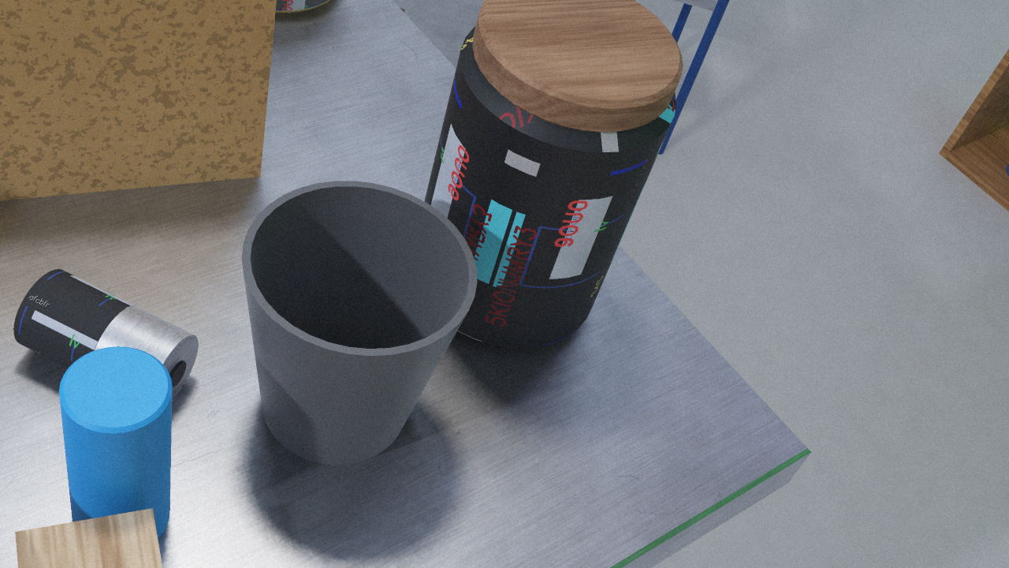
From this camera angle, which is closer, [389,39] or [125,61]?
[125,61]

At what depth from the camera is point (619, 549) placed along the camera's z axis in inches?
17.84

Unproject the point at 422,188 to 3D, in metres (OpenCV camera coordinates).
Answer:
(-0.041, -0.048, 0.567)

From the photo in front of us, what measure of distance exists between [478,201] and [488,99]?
4.5 centimetres

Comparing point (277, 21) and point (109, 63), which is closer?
point (109, 63)

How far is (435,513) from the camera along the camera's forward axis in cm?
44.5

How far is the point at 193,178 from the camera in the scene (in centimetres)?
53.2

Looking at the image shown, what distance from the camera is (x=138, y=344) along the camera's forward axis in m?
0.428

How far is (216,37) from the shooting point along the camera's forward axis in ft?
1.565

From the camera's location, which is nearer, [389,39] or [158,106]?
[158,106]

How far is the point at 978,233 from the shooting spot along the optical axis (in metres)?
1.907

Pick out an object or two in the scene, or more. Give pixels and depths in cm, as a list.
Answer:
- cylinder [117, 434]: 34.9 cm
- jar [550, 155]: 42.1 cm

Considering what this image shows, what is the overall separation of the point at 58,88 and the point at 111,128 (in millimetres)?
31

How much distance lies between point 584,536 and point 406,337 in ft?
0.352

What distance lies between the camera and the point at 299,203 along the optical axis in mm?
425

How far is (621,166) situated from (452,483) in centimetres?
14.3

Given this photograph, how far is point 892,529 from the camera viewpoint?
1.451 metres

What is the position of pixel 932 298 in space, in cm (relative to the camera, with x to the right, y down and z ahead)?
(66.4, 2.3, 176.9)
